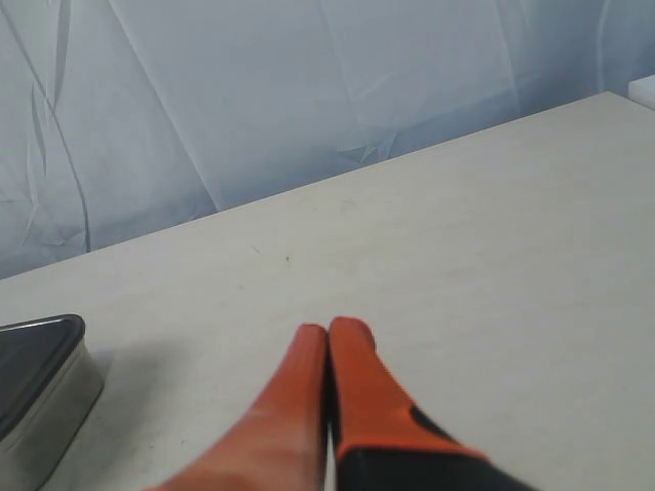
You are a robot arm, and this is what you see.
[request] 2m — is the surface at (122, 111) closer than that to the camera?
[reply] Yes.
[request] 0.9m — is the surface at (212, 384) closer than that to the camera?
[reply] Yes.
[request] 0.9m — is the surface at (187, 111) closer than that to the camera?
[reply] Yes.
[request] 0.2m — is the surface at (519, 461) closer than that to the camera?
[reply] No.
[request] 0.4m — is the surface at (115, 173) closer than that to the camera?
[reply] No.
